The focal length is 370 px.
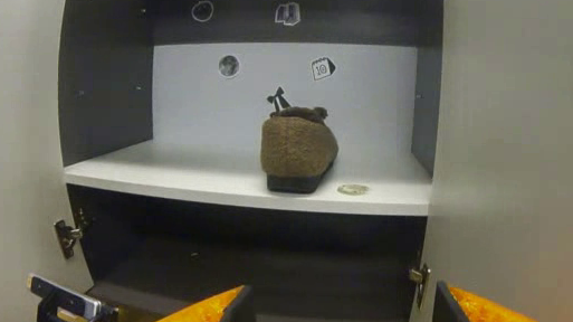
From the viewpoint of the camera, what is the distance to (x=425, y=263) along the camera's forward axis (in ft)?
1.064

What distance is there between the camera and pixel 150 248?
1.861 ft

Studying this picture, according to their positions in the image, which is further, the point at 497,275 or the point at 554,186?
the point at 497,275

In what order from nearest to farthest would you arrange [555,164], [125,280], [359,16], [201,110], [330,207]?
[555,164], [330,207], [125,280], [359,16], [201,110]

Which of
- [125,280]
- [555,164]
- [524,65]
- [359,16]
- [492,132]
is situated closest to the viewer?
[555,164]

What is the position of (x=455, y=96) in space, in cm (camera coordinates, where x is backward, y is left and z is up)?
(-26.5, -13.7, 6.0)

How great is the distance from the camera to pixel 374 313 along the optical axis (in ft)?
1.323

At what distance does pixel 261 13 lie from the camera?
0.592 meters

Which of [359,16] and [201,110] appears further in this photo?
[201,110]

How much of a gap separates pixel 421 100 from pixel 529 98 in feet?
1.256

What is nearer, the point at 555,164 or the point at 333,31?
the point at 555,164

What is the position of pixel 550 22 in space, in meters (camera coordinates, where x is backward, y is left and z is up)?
(-0.121, -0.120, 0.073)

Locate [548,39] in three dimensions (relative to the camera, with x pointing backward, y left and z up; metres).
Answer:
(-0.124, -0.120, 0.064)

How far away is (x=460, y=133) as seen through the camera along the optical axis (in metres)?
0.253

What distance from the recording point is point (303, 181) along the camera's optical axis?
15.05 inches

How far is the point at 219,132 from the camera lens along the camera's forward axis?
0.660 m

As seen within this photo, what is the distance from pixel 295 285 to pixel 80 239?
1.027 ft

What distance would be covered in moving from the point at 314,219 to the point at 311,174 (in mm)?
261

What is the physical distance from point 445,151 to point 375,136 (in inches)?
12.81

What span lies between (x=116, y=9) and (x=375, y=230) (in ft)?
2.026

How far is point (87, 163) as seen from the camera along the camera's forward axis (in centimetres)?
46.0

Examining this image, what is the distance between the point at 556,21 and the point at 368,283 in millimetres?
451

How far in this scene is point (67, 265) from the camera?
399 millimetres
